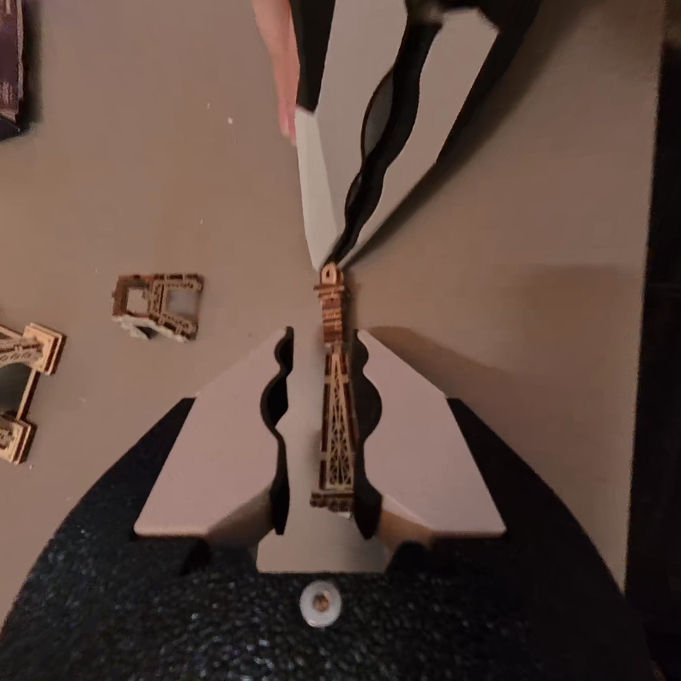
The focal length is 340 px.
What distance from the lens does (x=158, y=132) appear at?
206mm

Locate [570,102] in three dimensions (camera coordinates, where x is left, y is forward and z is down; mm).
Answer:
(-100, 168, -104)

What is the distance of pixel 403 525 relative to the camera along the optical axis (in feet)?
0.213

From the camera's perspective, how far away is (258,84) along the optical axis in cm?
19.7

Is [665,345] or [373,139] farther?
[665,345]

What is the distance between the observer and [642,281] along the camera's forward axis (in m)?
0.154

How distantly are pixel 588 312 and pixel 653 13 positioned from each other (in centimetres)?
12.9

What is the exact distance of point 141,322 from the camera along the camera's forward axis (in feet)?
0.550

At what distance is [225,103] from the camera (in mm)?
200

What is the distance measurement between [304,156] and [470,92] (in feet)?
0.222

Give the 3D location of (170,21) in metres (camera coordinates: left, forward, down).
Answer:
(0.101, 0.212, -0.184)

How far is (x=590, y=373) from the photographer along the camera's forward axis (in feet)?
0.503

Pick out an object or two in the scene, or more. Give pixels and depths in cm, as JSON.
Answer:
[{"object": "table", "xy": [135, 179], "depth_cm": 20.5}]

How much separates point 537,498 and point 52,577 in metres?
0.089

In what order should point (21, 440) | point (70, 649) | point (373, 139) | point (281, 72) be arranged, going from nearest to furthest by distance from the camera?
point (70, 649)
point (281, 72)
point (373, 139)
point (21, 440)

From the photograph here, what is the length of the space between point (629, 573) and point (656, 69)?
0.247m

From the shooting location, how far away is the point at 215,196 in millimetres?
195

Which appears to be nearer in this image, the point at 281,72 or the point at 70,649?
the point at 70,649
